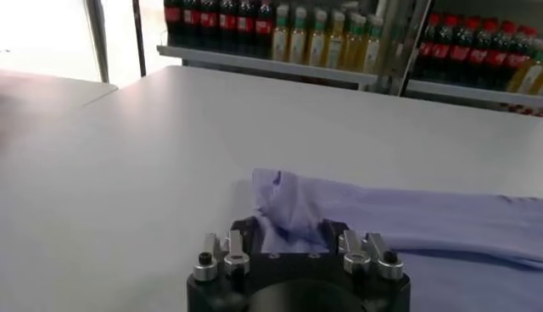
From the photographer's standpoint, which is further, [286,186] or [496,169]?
[496,169]

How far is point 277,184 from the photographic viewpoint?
27.5cm

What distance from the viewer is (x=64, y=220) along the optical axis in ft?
0.724

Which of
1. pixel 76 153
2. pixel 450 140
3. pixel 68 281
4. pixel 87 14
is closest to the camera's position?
pixel 68 281

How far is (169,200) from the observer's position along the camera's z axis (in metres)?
0.256

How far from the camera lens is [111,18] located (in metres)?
1.701

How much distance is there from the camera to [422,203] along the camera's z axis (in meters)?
0.282

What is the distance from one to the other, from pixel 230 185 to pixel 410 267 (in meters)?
0.177

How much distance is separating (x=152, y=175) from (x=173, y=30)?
1.013 metres

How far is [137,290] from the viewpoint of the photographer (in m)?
0.179

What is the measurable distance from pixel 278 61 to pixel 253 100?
67.4 centimetres

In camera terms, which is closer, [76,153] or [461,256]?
[461,256]

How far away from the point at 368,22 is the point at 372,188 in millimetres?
977

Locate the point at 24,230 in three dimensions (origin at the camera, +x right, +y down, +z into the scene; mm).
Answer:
(-187, 55, 207)

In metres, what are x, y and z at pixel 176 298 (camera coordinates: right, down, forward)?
(-0.061, 0.091, 0.178)

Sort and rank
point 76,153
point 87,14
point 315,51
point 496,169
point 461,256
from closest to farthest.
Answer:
point 461,256
point 76,153
point 496,169
point 315,51
point 87,14

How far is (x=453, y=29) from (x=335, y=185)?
3.603 feet

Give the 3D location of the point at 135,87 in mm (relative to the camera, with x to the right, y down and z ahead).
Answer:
(-239, -121, 482)

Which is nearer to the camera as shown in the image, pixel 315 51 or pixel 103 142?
pixel 103 142

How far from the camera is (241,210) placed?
0.256 meters

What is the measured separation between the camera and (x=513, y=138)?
491mm

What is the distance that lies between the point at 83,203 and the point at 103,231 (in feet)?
0.136

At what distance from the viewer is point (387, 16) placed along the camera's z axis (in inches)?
41.82
